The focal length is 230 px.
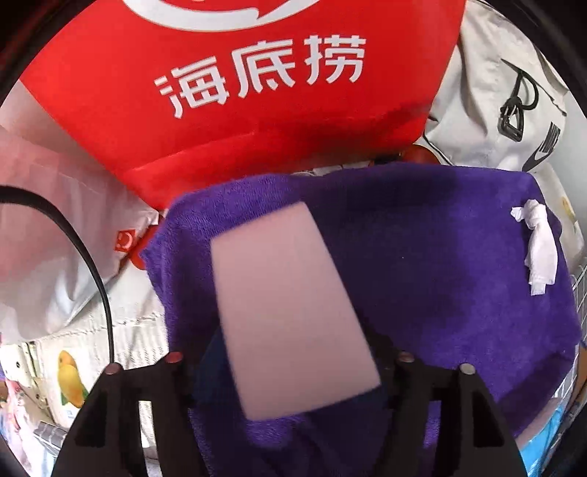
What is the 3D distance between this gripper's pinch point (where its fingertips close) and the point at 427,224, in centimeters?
11.2

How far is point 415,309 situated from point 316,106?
130mm

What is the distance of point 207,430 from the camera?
8.5 cm

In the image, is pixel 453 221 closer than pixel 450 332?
No

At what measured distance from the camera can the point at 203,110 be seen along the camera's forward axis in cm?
8.9

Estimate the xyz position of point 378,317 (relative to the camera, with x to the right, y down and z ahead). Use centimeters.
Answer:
(5.3, 3.7, 12.1)

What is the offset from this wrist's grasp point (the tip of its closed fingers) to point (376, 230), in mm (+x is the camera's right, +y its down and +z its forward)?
(56, -50, 4)

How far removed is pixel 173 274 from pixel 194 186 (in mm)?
64

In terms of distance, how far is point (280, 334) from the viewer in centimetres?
7.4

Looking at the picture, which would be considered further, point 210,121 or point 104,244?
point 104,244

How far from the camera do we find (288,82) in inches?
3.27

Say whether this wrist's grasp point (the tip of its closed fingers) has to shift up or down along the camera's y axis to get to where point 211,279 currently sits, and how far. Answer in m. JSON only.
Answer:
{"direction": "up", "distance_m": 0.021}

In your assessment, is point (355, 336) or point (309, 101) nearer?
point (355, 336)

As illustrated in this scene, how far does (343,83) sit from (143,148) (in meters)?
0.114

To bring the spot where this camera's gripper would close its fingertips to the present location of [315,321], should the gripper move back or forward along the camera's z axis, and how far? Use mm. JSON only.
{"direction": "back", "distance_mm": 56}

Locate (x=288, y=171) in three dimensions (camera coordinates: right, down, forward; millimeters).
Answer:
(0, -57, 147)

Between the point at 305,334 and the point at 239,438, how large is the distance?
8.7 cm

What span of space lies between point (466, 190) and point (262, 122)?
15.0 centimetres

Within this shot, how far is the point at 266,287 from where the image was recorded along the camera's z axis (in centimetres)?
8.2

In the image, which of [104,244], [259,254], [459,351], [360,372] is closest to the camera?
[360,372]

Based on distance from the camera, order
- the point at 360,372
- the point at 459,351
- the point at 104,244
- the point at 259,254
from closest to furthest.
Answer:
the point at 360,372 → the point at 259,254 → the point at 459,351 → the point at 104,244

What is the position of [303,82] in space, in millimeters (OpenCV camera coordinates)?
(7, -82, 84)

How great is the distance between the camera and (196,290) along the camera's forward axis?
0.382ft

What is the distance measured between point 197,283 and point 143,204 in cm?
10.0

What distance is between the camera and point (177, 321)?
10.2cm

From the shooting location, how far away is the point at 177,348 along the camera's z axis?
96 millimetres

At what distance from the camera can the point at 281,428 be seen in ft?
0.331
